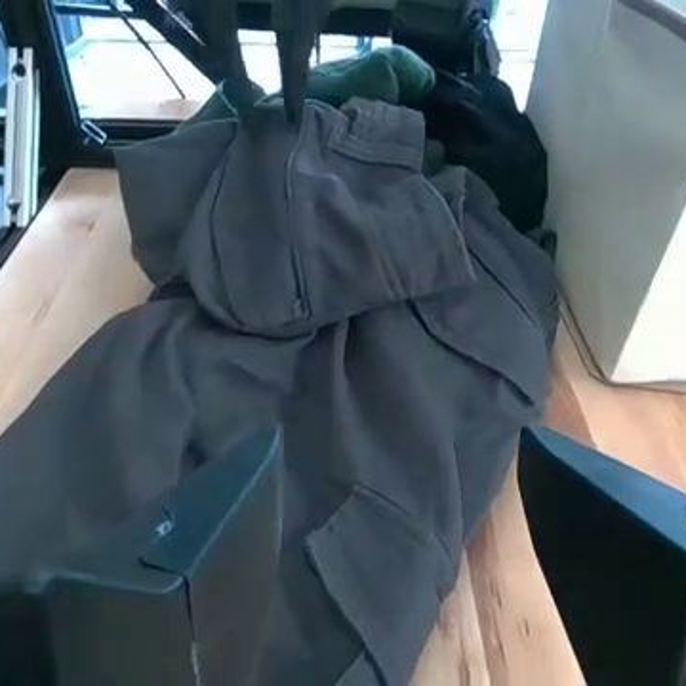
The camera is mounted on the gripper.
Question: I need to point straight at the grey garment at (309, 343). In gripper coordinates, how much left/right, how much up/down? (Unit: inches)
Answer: 1.4 left, then 2.8 down

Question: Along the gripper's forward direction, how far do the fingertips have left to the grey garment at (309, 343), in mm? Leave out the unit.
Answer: 246

